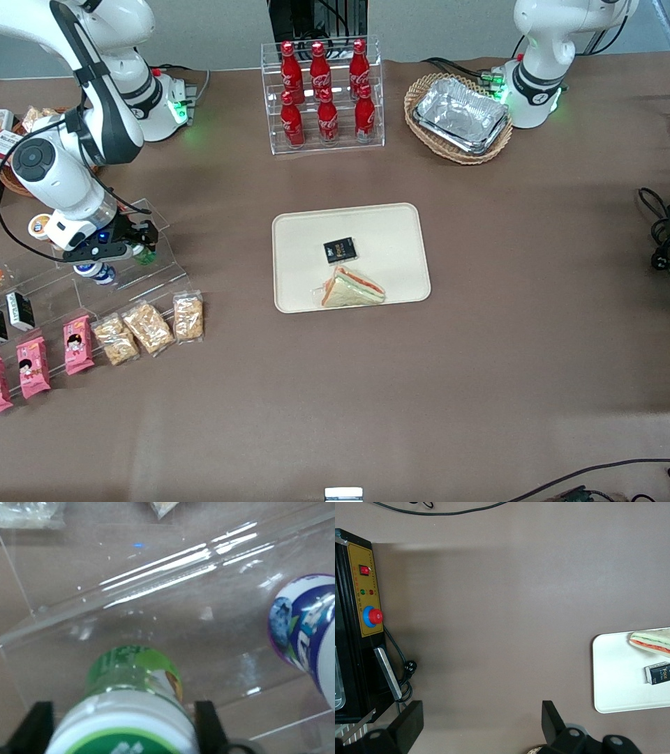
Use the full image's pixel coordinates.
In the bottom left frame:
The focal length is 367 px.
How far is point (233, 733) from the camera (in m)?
0.270
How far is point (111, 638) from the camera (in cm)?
21.8
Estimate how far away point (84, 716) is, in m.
0.116
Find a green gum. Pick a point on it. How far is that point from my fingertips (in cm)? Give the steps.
Where the fingertips would meet: at (126, 714), depth ≈ 15.5 cm
Green gum: at (123, 743), depth ≈ 11.2 cm
Forward = object depth − fingertip depth = 11.2 − 15.5 = -4.3 cm
Right of the fingertips ≈ 0.2 cm
Down from the fingertips ≈ -0.6 cm
Distance = √(forward² + right² + down²) = √((-4.3)² + 0.2² + (-0.6)²) = 4.3 cm
